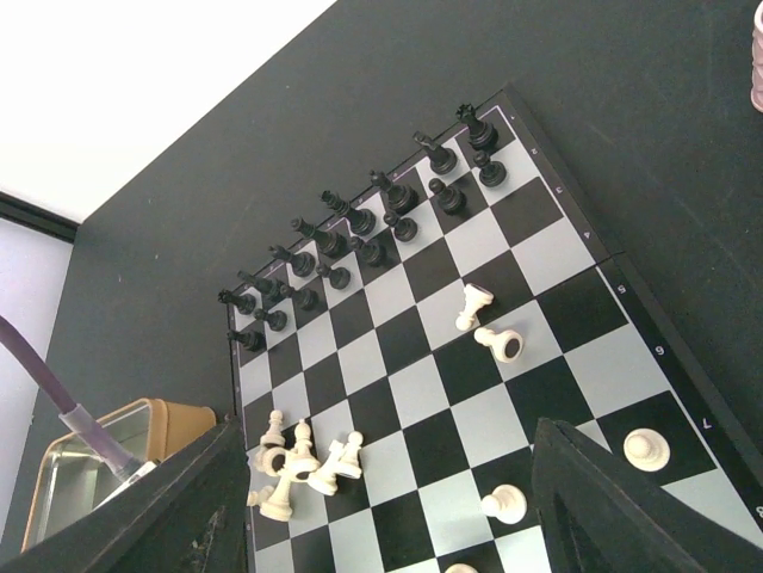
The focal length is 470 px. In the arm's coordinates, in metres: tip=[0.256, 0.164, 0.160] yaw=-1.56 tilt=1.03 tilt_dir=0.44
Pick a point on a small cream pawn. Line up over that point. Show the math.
Small cream pawn: at (504, 504)
Where the gripper would land: (586, 480)
Gap right in the picture ≈ -0.029 m
Gap up in the picture ≈ -0.010 m
Picture right, in the arm's axes = (cos(yaw), sin(yaw)) = (cos(-1.56), sin(-1.56)) = (0.011, -1.000)
Picture up, in the arm's axes = (-sin(yaw), cos(yaw)) = (1.000, 0.011)
Move = gap right × picture right + gap up × picture up = -0.029 × (0.011, -1.000) + (-0.010) × (1.000, 0.011) = (-0.010, 0.029) m
Goal = tip + move = (0.256, 0.164) + (-0.010, 0.029) = (0.246, 0.193) m
Distance to move = √((-0.010)² + 0.029²) = 0.031 m
Lined up already (within 0.02 m)? 0.031 ≥ 0.02, so no
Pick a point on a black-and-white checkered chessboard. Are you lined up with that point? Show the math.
Black-and-white checkered chessboard: at (377, 363)
Where the gripper would land: (586, 480)
Gap right in the picture ≈ -0.104 m
Gap up in the picture ≈ 0.068 m
Picture right, in the arm's axes = (cos(yaw), sin(yaw)) = (cos(-1.56), sin(-1.56)) = (0.011, -1.000)
Picture up, in the arm's axes = (-sin(yaw), cos(yaw)) = (1.000, 0.011)
Move = gap right × picture right + gap up × picture up = -0.104 × (0.011, -1.000) + 0.068 × (1.000, 0.011) = (0.067, 0.105) m
Goal = tip + move = (0.256, 0.164) + (0.067, 0.105) = (0.323, 0.269) m
Distance to move = √(0.067² + 0.105²) = 0.125 m
Lined up (within 0.02 m)? 0.125 ≥ 0.02, so no
